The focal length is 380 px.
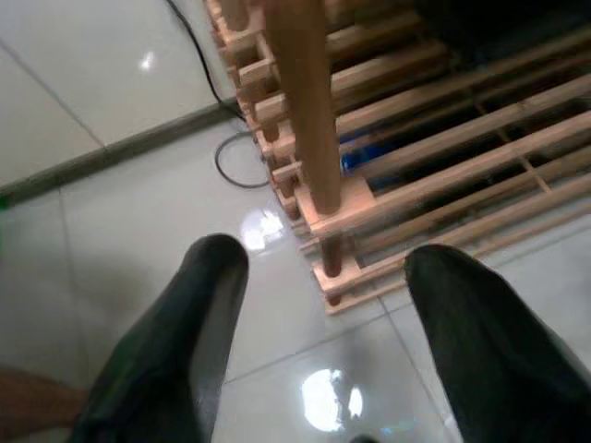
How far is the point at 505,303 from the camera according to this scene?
0.229 ft

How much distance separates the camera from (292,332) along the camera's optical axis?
701mm

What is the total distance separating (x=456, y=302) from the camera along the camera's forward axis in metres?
0.076

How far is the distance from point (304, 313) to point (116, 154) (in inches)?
22.85

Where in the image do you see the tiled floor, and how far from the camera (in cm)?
(112, 221), 84.1 cm

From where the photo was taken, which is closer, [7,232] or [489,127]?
[489,127]

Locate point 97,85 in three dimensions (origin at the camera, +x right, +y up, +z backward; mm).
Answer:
(-359, 241, -668)

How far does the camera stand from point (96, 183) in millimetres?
877

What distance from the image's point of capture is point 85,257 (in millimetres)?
828

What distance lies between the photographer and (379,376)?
65.1 centimetres

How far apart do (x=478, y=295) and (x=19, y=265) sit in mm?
1021

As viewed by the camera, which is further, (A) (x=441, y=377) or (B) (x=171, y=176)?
(B) (x=171, y=176)

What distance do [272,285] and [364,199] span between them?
0.493m

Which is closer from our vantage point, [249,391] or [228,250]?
[228,250]

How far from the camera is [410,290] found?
0.347 ft

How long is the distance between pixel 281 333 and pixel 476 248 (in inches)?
15.16

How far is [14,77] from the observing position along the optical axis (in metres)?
0.593

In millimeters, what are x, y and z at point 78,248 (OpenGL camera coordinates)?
(-489, -63, -835)
